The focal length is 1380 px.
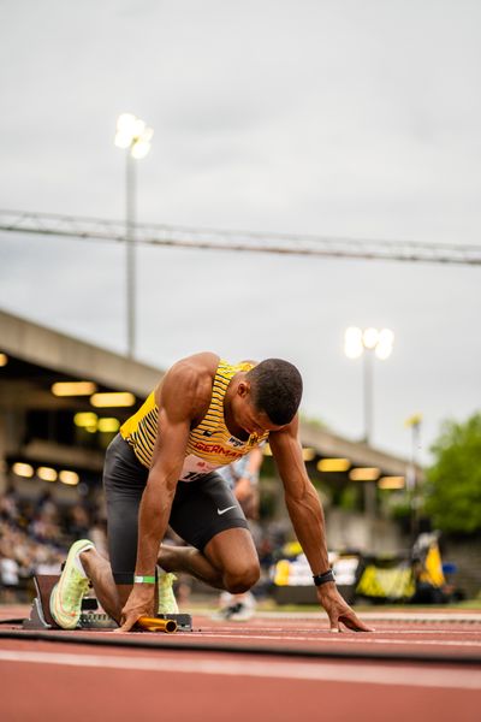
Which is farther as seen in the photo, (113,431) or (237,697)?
(113,431)

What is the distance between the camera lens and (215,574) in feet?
24.3

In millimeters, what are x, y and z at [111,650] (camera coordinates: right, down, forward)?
(-459, 1027, 4883)

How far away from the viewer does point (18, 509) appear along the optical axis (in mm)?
30500

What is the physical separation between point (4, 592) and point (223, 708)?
20887 mm

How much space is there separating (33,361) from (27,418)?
8699mm

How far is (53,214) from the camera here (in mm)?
35531

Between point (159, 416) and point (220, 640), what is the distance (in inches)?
55.3

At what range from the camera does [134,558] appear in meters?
7.27

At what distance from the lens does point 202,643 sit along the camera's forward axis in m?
4.93

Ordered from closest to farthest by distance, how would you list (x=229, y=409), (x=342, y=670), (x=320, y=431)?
(x=342, y=670) < (x=229, y=409) < (x=320, y=431)

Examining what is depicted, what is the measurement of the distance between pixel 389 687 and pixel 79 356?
25.8 m

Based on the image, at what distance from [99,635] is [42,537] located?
23178mm

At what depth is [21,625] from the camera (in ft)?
26.6

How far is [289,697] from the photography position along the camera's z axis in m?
3.47

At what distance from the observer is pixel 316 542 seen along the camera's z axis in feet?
22.9

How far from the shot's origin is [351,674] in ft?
12.6

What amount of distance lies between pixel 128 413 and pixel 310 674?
34883mm

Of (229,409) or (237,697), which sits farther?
(229,409)

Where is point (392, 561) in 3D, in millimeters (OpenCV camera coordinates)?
(2367, 3116, 21406)

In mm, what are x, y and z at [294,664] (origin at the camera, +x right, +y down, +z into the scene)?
(161, 911, 4129)

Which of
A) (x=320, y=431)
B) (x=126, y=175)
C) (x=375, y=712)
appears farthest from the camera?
(x=320, y=431)

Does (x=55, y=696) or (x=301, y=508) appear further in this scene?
(x=301, y=508)
